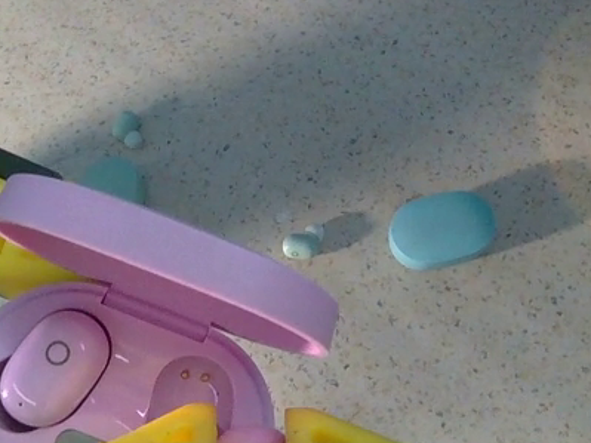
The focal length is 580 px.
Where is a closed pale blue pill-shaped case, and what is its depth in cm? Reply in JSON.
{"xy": [443, 228], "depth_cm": 32.9}
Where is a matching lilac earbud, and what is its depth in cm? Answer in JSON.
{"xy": [51, 365], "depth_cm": 10.0}
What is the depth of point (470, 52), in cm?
39.8
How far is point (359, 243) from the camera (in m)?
0.360
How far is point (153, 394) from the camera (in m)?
0.104
